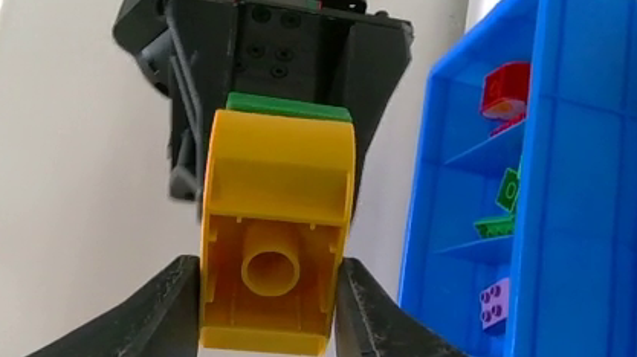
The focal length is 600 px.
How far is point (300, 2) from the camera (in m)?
0.20
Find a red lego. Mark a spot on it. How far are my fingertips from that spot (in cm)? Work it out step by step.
Where the fingertips would meet: pixel (267, 271), depth ≈ 14.9 cm
Red lego: pixel (506, 84), depth ≈ 48.9 cm
Forward = object depth − fingertip depth = 48.9 − 14.9 = 34.0 cm
Right of the fingertips ≈ 18.3 cm
Down from the fingertips ≈ -11.5 cm
Total distance = √(forward² + right² + down²) = √(34.0² + 18.3² + (-11.5)²) = 40.3 cm
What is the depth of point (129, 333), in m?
0.09
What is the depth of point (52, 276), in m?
0.63
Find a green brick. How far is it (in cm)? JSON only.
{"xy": [275, 106], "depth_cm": 14.4}
